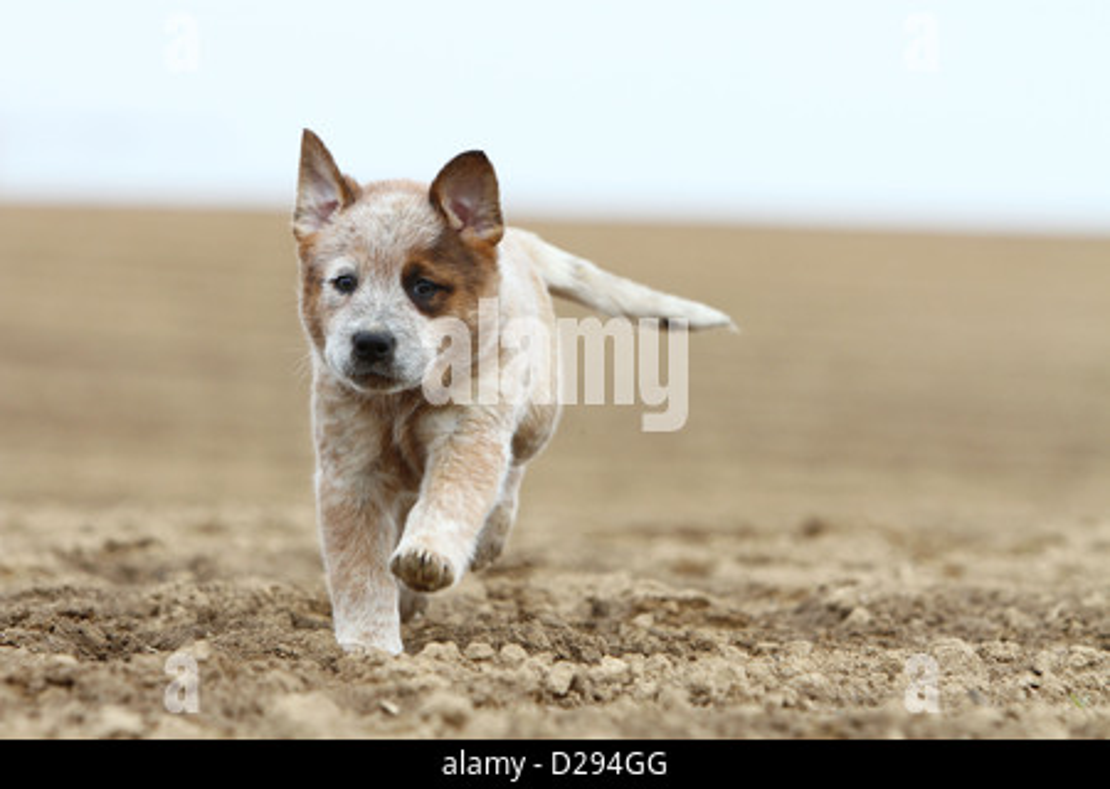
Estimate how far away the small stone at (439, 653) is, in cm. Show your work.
Opposite edges: (419, 652), (460, 653)
Actual span: about 14.5 cm
Span in the image = sqrt((460 - 419)^2 + (653 - 652)^2) = 41 px
Focal length: about 1500 px
Distance from the camera = focal length * actual span / span in the image = 1500 * 14.5 / 41 = 530.5 cm
